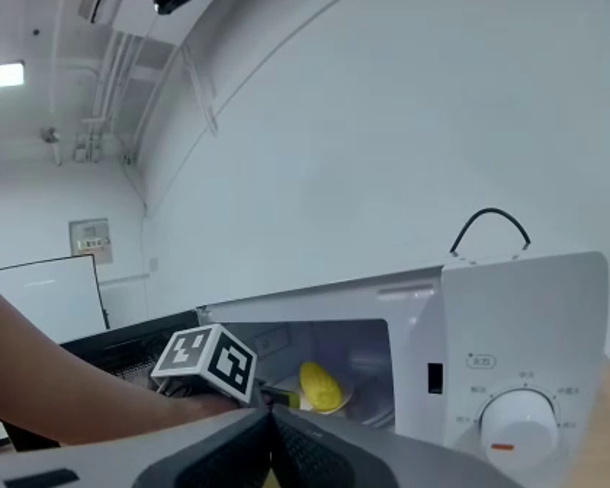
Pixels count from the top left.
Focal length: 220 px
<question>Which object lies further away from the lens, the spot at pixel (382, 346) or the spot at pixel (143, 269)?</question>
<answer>the spot at pixel (143, 269)</answer>
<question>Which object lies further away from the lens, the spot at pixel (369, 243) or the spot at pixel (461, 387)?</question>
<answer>the spot at pixel (369, 243)</answer>
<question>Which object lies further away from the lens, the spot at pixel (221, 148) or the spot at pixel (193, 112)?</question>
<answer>the spot at pixel (193, 112)</answer>
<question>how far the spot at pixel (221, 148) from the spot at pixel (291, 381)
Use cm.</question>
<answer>121.8cm</answer>
